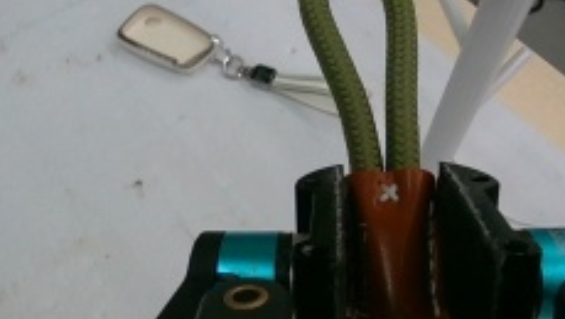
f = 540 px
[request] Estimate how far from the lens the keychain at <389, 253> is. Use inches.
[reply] 3.6 inches
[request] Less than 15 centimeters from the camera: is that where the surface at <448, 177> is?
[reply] yep
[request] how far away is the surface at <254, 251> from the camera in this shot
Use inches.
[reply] 3.3 inches
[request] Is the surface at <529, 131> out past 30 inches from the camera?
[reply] nope
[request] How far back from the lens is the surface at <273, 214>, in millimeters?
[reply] 347 millimeters
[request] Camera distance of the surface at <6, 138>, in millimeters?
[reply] 377 millimeters
